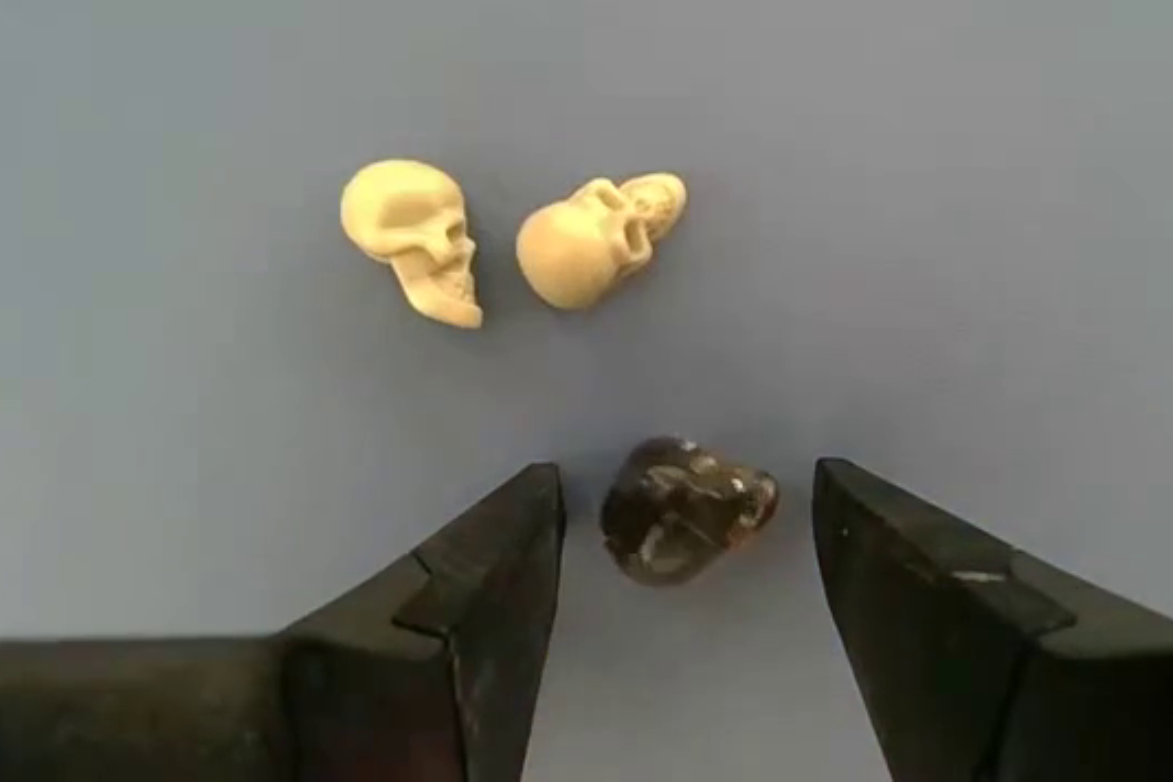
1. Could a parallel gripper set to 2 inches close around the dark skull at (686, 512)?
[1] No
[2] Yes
2
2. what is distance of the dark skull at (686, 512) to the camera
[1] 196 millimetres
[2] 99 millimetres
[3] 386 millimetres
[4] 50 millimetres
2
